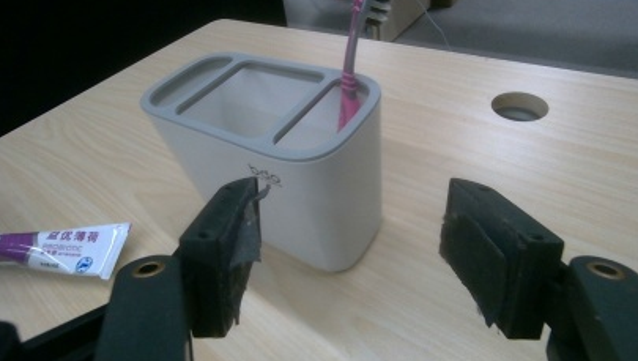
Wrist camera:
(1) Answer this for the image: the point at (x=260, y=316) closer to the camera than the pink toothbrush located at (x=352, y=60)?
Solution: No.
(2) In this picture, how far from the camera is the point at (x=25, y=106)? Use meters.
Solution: 0.737 m.
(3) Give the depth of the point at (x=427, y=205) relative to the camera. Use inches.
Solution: 10.4 in.
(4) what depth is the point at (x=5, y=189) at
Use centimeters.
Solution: 36.5 cm.
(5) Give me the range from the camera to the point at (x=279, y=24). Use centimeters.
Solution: 124.8 cm.
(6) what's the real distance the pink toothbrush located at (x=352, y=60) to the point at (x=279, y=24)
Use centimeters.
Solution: 118.5 cm.
